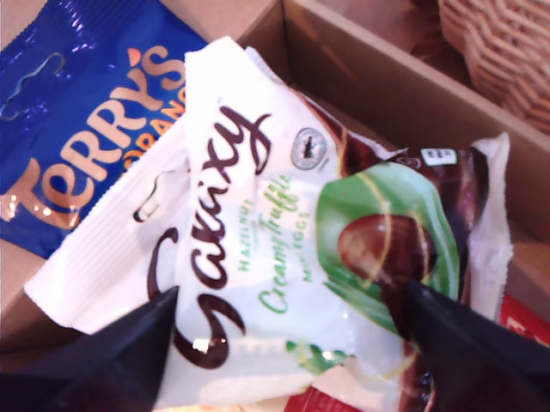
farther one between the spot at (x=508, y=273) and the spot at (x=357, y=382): the spot at (x=508, y=273)
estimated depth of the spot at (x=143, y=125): 5.4 inches
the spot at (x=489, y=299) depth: 4.7 inches
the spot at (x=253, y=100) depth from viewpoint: 4.8 inches
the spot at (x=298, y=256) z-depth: 4.4 inches
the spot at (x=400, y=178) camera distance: 4.7 inches
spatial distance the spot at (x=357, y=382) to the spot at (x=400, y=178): 2.4 inches
